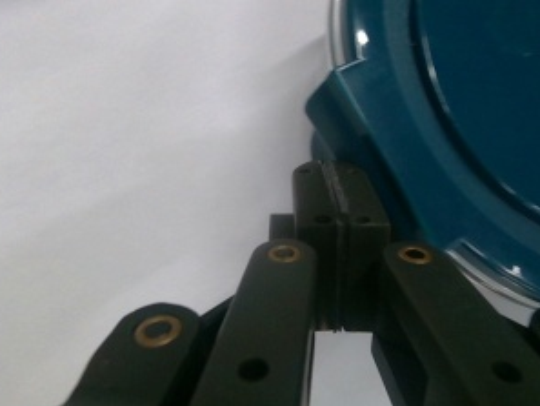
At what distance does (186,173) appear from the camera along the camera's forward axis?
14.6 cm

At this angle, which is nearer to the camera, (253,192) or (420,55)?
(420,55)

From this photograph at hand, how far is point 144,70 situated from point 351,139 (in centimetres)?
9.5

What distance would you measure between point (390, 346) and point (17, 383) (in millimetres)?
110

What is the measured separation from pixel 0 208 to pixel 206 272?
6.7 centimetres

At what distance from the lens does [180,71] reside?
0.156 meters

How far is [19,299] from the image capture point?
0.125 m

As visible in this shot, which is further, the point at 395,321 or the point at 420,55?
the point at 420,55

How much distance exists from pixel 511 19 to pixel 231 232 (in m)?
0.108

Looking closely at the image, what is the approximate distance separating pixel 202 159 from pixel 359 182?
7.4cm

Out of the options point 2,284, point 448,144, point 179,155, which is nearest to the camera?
point 448,144

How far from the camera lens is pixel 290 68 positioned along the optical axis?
169 mm

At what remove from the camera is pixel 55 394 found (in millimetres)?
121

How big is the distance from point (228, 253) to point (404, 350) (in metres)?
0.085

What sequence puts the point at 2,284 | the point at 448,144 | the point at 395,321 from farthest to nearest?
the point at 2,284 → the point at 448,144 → the point at 395,321

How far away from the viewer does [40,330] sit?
124 millimetres

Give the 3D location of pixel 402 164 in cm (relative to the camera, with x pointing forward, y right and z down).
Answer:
(8.9, 3.1, -0.9)

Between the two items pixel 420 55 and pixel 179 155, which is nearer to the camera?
pixel 420 55

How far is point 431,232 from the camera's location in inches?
3.43

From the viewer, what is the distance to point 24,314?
4.90 inches

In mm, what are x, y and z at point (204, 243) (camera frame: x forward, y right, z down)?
(142, -23, 14)

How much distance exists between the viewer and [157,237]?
138 mm

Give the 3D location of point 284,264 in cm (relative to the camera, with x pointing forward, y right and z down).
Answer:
(7.3, 0.3, 1.1)
